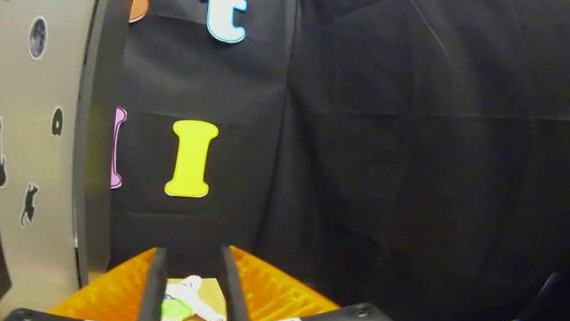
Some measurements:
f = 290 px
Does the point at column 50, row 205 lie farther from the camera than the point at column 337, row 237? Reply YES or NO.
NO

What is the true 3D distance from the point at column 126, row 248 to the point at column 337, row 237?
about 757 mm

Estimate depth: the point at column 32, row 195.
about 199 mm

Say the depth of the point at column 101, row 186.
about 511 mm

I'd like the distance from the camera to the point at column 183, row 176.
about 963 mm

